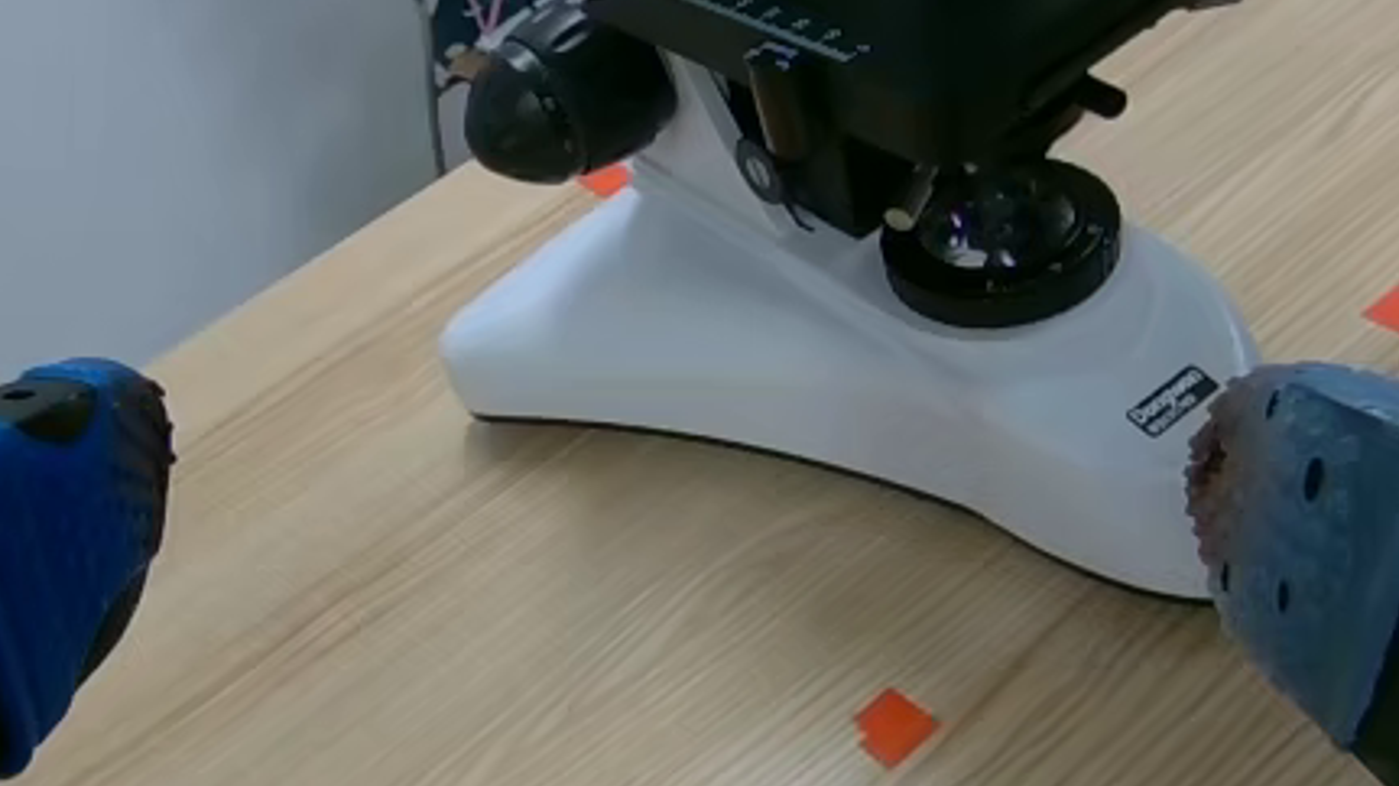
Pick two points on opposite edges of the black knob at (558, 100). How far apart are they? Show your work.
Real size ≈ 5.2 cm
Opposite edges: (491, 55), (634, 151)
Apparent size = sqrt((634 - 491)^2 + (151 - 55)^2) = 172 px
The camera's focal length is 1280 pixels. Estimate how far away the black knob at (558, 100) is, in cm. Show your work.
Distance = focal length * real size / apparent size = 1280 * 5.2 / 172 = 38.7 cm
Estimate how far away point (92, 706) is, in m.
0.45
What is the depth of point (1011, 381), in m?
0.34
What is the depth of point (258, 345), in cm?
58.6
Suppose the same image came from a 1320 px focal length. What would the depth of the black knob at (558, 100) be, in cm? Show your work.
Distance = focal length * real size / apparent size = 1320 * 5.2 / 172 = 39.9 cm
